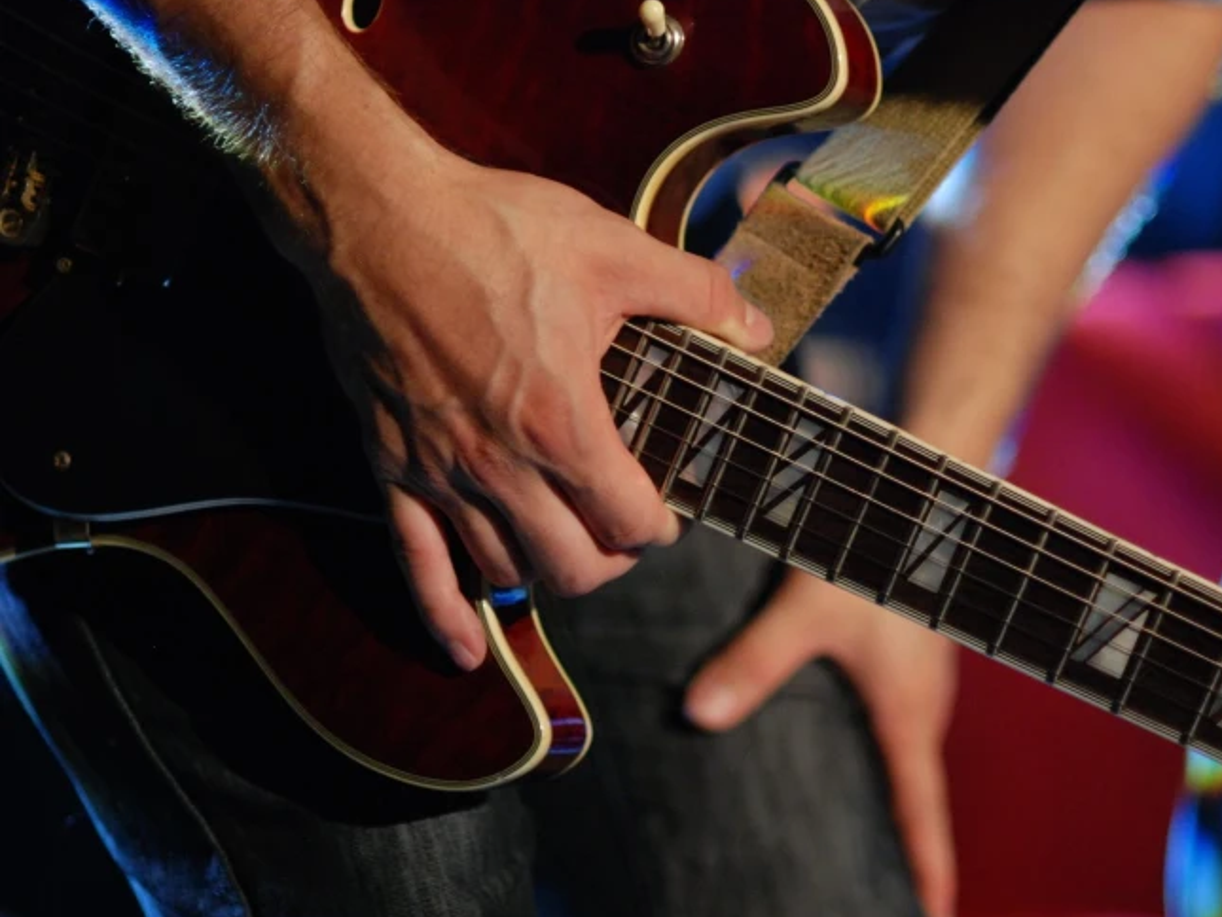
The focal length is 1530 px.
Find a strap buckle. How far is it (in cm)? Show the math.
Position in the image: (880, 239)
Opposite edges: (779, 169), (893, 249)
Span in the image = √((893 − 779)² + (249 − 169)²) = 139 px
Actual span ≈ 4.6 cm
Distance = focal length × actual span / span in the image = 1530 × 4.6 / 139 = 50.6 cm
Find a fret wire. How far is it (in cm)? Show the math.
Position in the image: (724, 451)
Opposite edges: (701, 521), (728, 349)
Span in the image = √((728 − 701)² + (521 − 349)²) = 174 px
Actual span ≈ 5.4 cm
Distance = focal length × actual span / span in the image = 1530 × 5.4 / 174 = 47.5 cm
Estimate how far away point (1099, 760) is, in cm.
57.9
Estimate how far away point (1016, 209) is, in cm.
60.2
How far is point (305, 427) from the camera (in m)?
0.49
